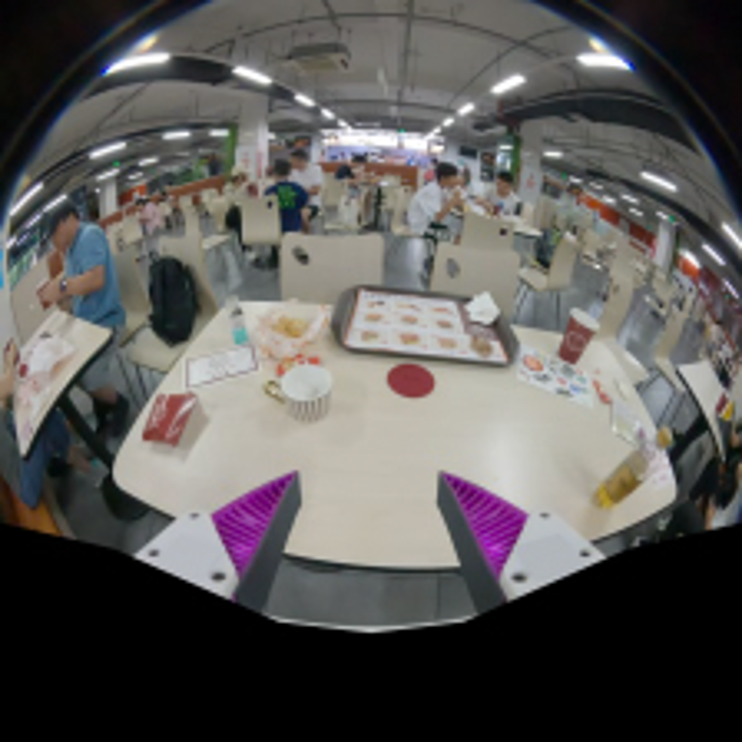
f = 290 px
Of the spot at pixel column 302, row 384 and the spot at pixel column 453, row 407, the spot at pixel column 302, row 384 is higher.
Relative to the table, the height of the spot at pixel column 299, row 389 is 2.1cm.
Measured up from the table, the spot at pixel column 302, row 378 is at 3.8cm.
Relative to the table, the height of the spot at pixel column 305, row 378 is 3.8cm.
